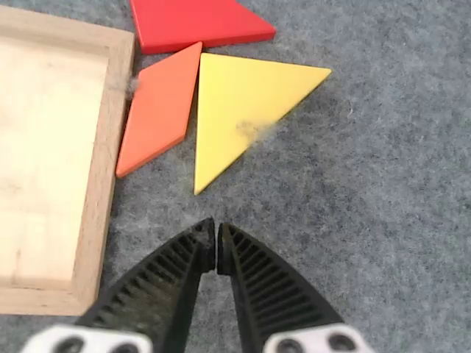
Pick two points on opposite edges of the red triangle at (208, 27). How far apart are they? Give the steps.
True span ≈ 6.8 cm
Endpoints: (135, 27), (273, 27)
Apparent span = 273 - 135 = 138 px
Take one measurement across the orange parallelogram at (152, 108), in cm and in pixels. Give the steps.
True span ≈ 2.5 cm
Endpoints: (131, 104), (188, 117)
Apparent span = √((188 - 131)² + (117 - 104)²) = 58 px
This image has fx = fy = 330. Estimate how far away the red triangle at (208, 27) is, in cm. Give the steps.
Depth = focal length · true span / apparent span = 330 · 6.8 / 138 = 16.3 cm
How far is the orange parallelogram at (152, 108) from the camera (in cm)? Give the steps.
Depth = focal length · true span / apparent span = 330 · 2.5 / 58 = 14.2 cm
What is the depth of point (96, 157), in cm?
13.8
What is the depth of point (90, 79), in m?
0.15
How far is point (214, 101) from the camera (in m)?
0.15
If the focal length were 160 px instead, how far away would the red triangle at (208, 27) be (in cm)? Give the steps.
Depth = focal length · true span / apparent span = 160 · 6.8 / 138 = 7.9 cm
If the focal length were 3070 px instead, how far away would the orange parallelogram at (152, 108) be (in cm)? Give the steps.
Depth = focal length · true span / apparent span = 3070 · 2.5 / 58 = 132.3 cm
